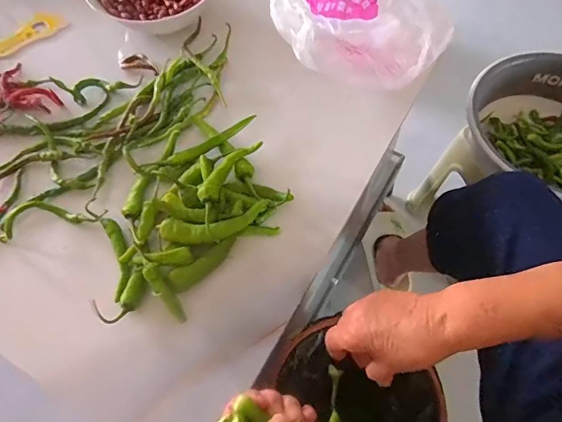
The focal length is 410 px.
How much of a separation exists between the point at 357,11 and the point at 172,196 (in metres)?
0.387

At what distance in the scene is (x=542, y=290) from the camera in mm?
311

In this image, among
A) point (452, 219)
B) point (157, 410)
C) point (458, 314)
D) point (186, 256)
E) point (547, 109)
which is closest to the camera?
point (458, 314)

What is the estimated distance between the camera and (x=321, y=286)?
31.57 inches

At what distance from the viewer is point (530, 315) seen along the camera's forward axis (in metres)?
0.304

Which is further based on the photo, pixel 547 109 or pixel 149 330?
pixel 547 109

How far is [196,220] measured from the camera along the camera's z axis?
45.2 cm

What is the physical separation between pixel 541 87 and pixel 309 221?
60.9 centimetres

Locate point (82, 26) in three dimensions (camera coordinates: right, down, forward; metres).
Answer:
(-0.325, -0.303, 0.694)

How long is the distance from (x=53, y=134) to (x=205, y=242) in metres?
0.274

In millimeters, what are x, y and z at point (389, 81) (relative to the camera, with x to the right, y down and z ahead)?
(148, -176, 556)

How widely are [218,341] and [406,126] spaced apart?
1.143 meters

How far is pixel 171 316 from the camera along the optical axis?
0.425 meters

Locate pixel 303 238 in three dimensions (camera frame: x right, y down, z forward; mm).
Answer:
(26, 31, 471)

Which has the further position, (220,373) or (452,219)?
(452,219)

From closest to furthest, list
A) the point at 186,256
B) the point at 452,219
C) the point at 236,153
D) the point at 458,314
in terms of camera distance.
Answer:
the point at 458,314, the point at 186,256, the point at 236,153, the point at 452,219

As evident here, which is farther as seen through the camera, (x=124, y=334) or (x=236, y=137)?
(x=236, y=137)

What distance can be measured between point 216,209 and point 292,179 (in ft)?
0.376

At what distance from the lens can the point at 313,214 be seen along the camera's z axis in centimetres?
49.3

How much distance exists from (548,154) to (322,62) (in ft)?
1.552

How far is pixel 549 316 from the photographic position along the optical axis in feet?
0.987

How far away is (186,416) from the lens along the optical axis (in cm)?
39.4

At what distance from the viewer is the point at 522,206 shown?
0.557m
